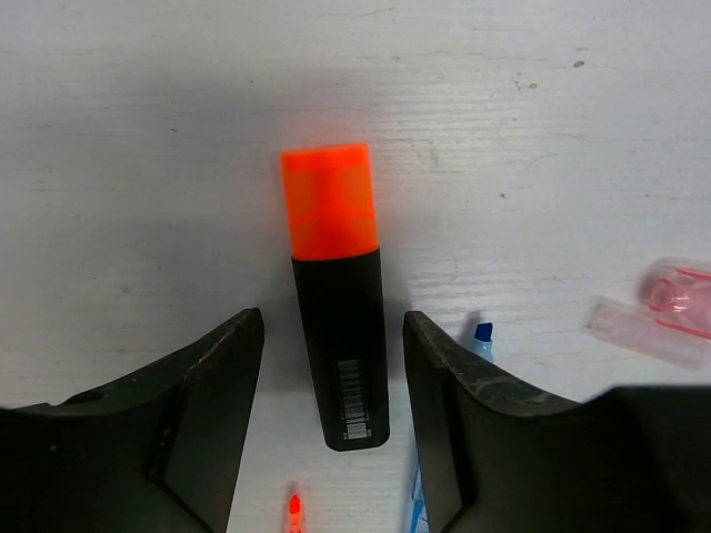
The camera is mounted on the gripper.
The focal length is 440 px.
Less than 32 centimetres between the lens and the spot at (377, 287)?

yes

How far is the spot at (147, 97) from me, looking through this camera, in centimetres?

I'd estimate 13.0 centimetres.

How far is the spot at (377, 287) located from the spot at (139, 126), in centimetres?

It's about 8.8 centimetres.

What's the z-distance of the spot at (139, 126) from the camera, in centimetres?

The camera is 13.2 centimetres from the spot at (139, 126).

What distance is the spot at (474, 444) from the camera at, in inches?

Depth: 2.6 inches.

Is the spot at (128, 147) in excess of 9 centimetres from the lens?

yes

